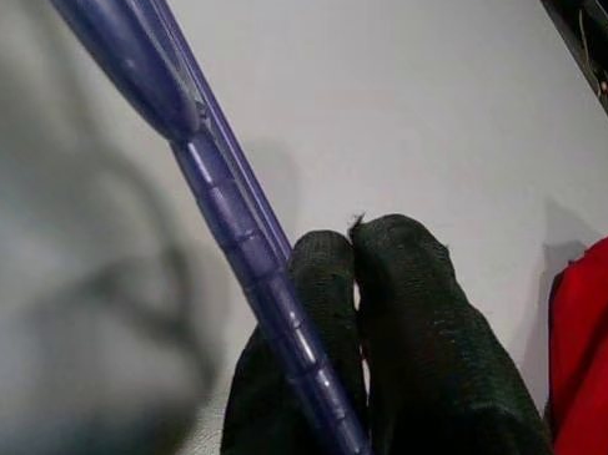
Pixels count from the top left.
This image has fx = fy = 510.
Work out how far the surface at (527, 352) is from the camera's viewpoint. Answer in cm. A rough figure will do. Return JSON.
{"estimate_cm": 21}

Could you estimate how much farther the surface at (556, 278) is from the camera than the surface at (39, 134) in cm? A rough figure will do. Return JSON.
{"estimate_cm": 15}

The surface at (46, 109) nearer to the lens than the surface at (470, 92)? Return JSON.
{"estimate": true}

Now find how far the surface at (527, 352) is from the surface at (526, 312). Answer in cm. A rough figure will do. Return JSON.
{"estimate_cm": 2}

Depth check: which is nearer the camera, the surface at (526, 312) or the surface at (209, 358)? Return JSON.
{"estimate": "surface at (209, 358)"}

